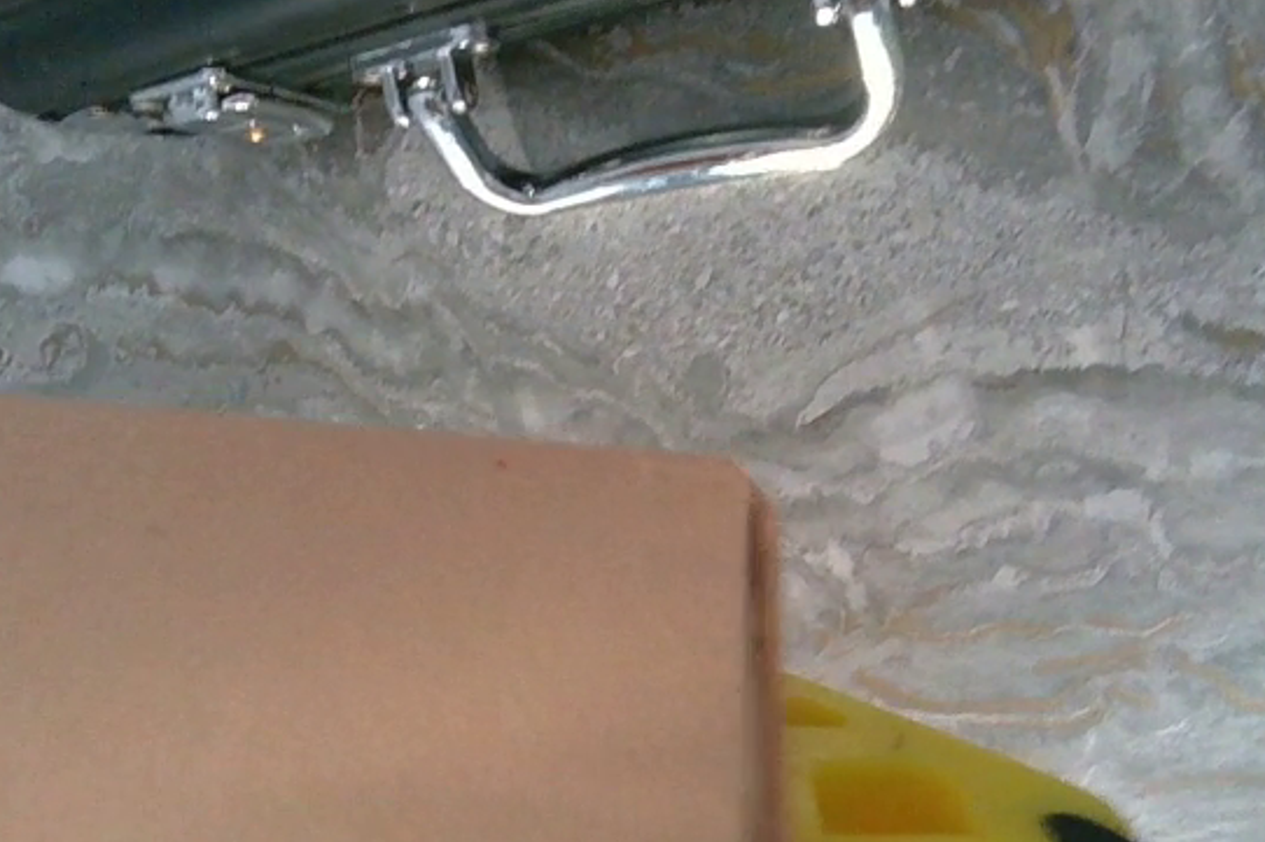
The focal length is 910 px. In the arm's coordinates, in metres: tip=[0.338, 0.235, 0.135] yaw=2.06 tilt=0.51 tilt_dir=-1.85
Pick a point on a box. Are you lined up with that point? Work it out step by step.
Box: pixel (290, 677)
Going straight down, the gripper lands at: (902, 487)
Gap right in the picture ≈ -0.009 m
Gap up in the picture ≈ 0.021 m (measured parallel to the ground, though from here the point appears below the landing spot)
Picture right, in the arm's axes = (cos(yaw), sin(yaw)) = (cos(2.06), sin(2.06)) = (-0.470, 0.883)
Picture up, in the arm's axes = (-sin(yaw), cos(yaw)) = (-0.883, -0.470)
Move = gap right · picture right + gap up · picture up = -0.009 · (-0.470, 0.883) + 0.021 · (-0.883, -0.470) = (-0.014, -0.018) m
Goal = tip + move = (0.338, 0.235) + (-0.014, -0.018) = (0.324, 0.217) m
Distance to move = √((-0.014)² + (-0.018)²) = 0.023 m
Lined up (within 0.02 m)? 0.023 ≥ 0.02, so no
